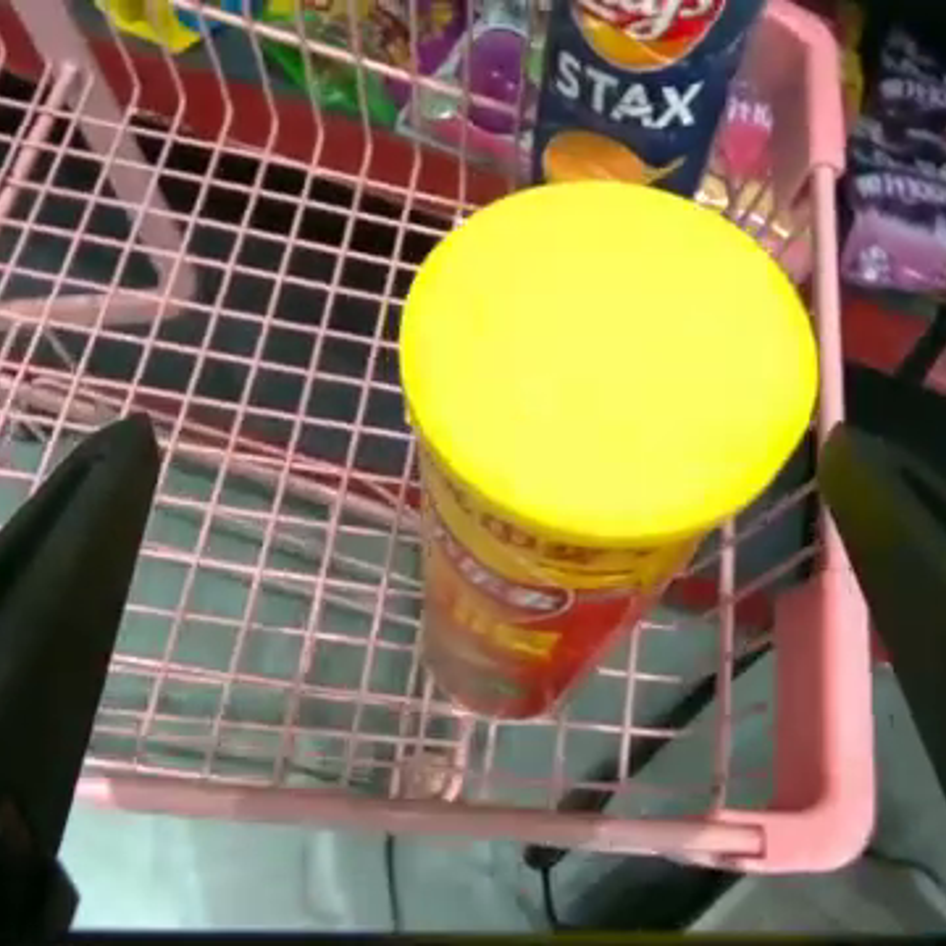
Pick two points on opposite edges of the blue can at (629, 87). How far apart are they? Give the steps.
Physical span ≈ 6.2 cm
Edge pixels: (542, 78), (727, 98)
Span in the image = √((727 - 542)² + (98 - 78)²) = 186 px
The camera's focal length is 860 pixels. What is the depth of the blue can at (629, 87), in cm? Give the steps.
Distance from the camera = focal length · physical span / span in the image = 860 · 6.2 / 186 = 28.7 cm
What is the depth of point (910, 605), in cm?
10.3
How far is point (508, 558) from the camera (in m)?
0.154
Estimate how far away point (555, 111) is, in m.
0.299
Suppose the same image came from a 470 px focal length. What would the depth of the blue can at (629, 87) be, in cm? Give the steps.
Distance from the camera = focal length · physical span / span in the image = 470 · 6.2 / 186 = 15.7 cm
